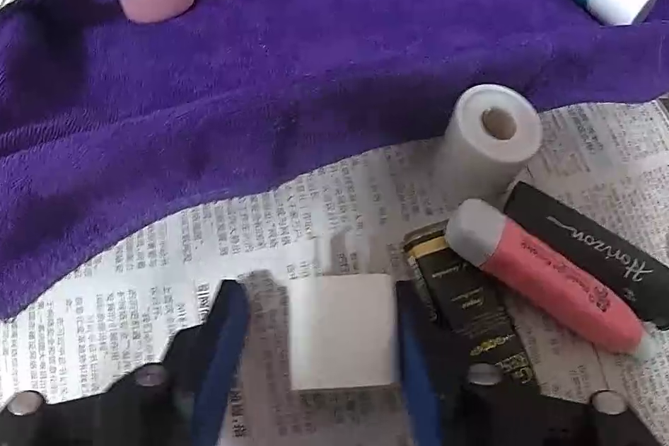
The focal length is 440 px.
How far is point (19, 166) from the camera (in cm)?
10.4
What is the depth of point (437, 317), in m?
0.118
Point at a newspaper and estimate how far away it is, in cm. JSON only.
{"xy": [153, 328], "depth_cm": 12.1}
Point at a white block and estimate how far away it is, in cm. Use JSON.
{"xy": [342, 333], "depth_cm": 9.8}
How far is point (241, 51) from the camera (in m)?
0.169
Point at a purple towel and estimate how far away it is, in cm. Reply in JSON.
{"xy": [323, 31], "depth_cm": 17.4}
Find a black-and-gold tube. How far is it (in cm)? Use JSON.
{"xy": [472, 314], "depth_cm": 11.4}
